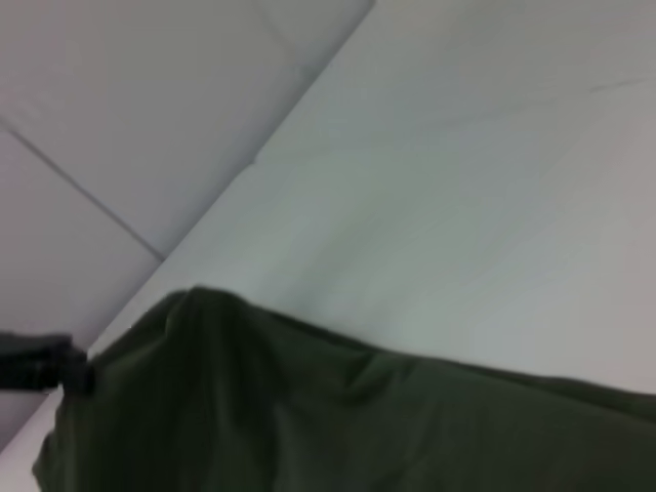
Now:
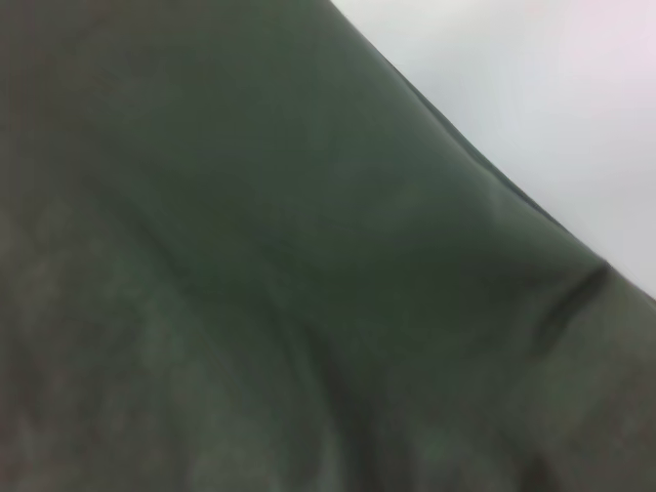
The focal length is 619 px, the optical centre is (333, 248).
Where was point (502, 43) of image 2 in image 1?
[382, 219]
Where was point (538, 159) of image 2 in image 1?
[403, 279]
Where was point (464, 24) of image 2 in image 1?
[361, 213]
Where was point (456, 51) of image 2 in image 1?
[358, 230]
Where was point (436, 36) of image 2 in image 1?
[346, 224]
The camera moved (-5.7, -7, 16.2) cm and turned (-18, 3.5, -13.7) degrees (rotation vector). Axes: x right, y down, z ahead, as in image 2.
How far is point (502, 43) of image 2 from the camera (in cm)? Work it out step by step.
Same point in image 1: (382, 219)
Lens distortion: small
Without the rotation = (382, 219) rotated by (18, -3.5, 13.7) degrees = (376, 26)
Disparity in x = 376 - 502 = -126 px
Pixels from centre = 376 - 333 = 43 px
Depth = (focal length * move right - pixels from centre * move ahead) / disparity = (619 * (-5.7) - 43 * 16.2) / (-126) = (-3528.3 - 696.6) / (-126) = -4224.9 / (-126) = 33.5 cm
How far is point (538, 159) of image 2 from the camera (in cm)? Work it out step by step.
Same point in image 1: (403, 279)
Lens distortion: small
Without the rotation = (403, 279) rotated by (18, -3.5, 13.7) degrees = (381, 95)
Disparity in x = 381 - 538 = -157 px
Pixels from centre = 381 - 333 = 48 px
Depth = (focal length * move right - pixels from centre * move ahead) / disparity = (619 * (-5.7) - 48 * 16.2) / (-157) = (-3528.3 - 777.6) / (-157) = -4305.9 / (-157) = 27.4 cm
